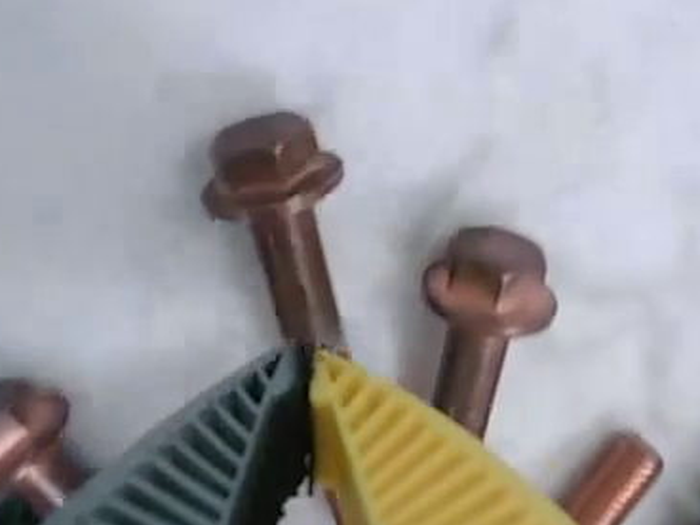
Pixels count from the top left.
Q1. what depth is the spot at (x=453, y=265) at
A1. about 16.0 cm

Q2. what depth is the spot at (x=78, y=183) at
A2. about 15.8 cm

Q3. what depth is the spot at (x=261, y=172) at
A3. about 15.0 cm

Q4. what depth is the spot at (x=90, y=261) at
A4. about 16.4 cm

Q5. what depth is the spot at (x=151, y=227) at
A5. about 16.1 cm

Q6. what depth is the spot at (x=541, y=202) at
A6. about 16.2 cm

